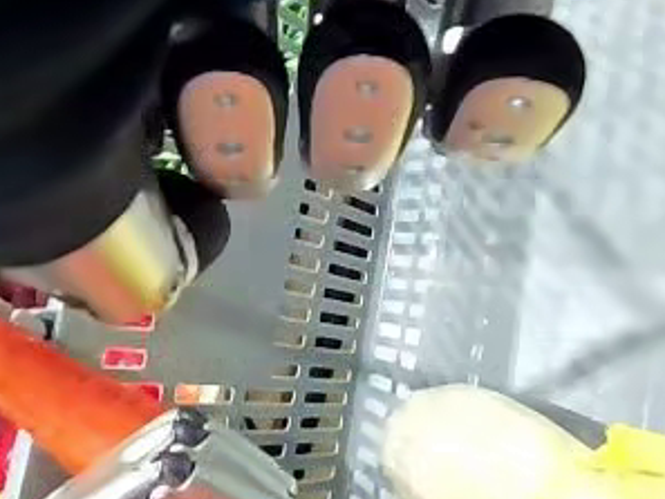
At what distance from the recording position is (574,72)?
100 mm

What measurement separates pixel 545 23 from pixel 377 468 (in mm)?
294

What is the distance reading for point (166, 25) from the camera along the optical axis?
7.3cm

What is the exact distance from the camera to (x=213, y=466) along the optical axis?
0.592ft

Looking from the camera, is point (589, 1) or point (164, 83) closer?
point (164, 83)

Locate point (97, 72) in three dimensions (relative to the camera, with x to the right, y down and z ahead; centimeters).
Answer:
(-2.4, -1.8, 6.5)

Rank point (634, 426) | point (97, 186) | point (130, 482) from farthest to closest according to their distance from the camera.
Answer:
point (634, 426) > point (130, 482) > point (97, 186)

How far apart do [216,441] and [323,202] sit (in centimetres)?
17.4

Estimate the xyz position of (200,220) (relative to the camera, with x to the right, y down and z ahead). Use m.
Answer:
(-0.022, -0.005, 0.113)

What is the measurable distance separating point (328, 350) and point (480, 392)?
0.080 m

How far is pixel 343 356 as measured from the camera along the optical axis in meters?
0.372

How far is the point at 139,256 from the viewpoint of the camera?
0.313 ft

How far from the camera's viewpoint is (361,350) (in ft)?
1.255

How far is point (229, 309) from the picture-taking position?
0.311 metres

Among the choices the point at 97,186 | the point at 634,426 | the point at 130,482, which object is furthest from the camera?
the point at 634,426

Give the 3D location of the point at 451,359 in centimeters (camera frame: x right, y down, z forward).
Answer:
(5.9, 5.5, 36.4)

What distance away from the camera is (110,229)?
3.33 inches

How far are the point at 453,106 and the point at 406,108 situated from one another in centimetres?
1.1

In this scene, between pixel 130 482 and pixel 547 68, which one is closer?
pixel 547 68

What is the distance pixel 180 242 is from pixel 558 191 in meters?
0.273

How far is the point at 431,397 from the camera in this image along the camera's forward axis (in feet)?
1.066

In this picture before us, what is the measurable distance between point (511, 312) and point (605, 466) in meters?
0.095

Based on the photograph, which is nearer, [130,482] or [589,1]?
[130,482]
